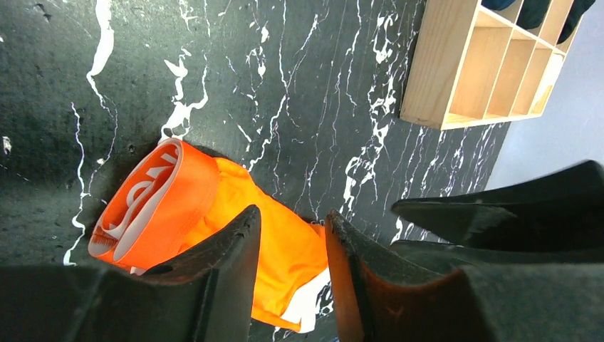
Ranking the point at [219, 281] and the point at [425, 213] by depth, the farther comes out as the point at [425, 213].
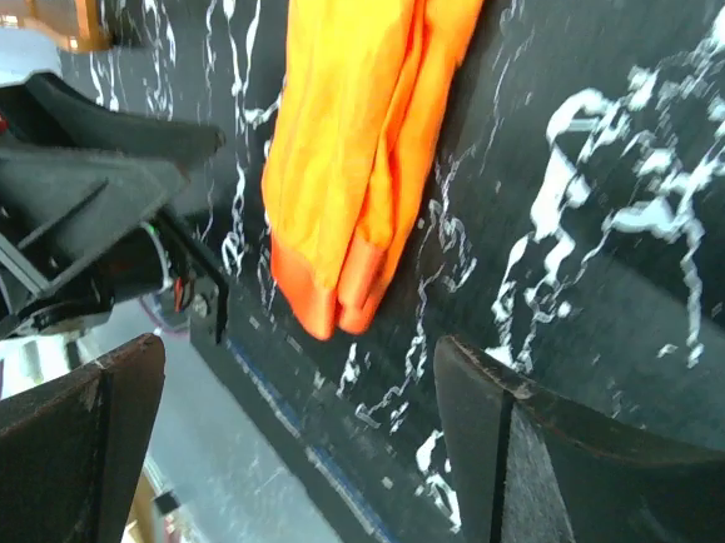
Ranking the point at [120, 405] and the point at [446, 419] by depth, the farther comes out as the point at [446, 419].
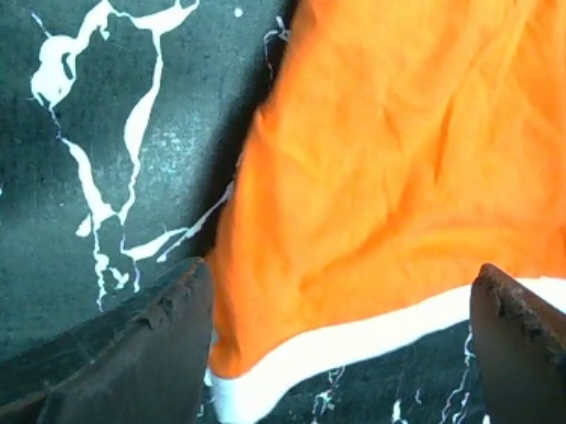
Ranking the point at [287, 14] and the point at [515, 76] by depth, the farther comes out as the point at [515, 76].
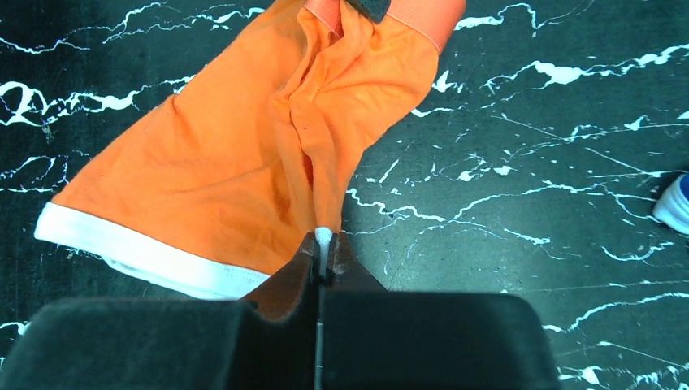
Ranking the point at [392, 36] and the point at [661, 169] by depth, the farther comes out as the point at [661, 169].
